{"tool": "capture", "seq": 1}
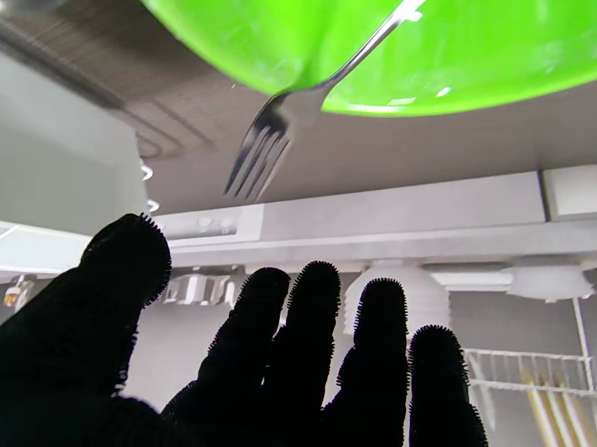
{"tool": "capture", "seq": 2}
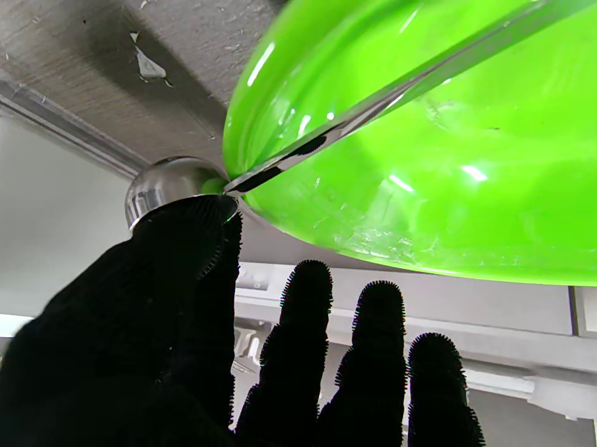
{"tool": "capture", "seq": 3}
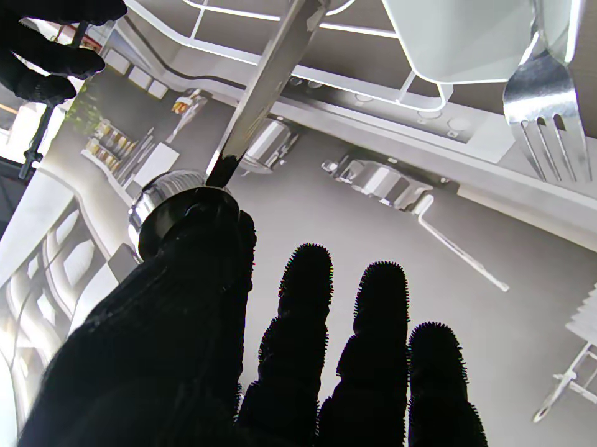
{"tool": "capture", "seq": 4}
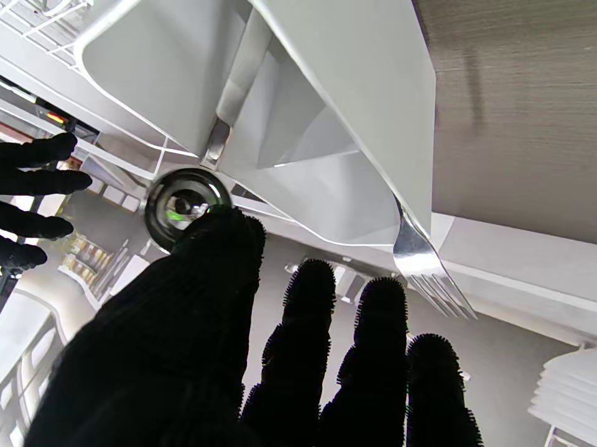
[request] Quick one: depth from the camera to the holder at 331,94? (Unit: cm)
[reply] 7.8 cm or so.
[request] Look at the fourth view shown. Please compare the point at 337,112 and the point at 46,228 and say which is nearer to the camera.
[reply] That would be the point at 337,112.
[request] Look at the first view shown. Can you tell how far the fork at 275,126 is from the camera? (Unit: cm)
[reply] Around 14.1 cm.
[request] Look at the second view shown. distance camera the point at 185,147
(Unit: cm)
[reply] 19.8 cm.
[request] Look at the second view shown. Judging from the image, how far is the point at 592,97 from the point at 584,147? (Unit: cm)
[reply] Straight line: 2.2 cm.
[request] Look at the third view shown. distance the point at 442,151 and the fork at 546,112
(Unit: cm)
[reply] ~28.5 cm
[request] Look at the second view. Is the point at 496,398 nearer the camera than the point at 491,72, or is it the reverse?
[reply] The point at 491,72 sits closer.
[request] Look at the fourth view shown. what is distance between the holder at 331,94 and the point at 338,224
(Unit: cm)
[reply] 11.3 cm
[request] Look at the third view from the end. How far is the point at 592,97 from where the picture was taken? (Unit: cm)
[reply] Somewhere near 11.9 cm.
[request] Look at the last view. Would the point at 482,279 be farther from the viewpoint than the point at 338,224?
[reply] Yes
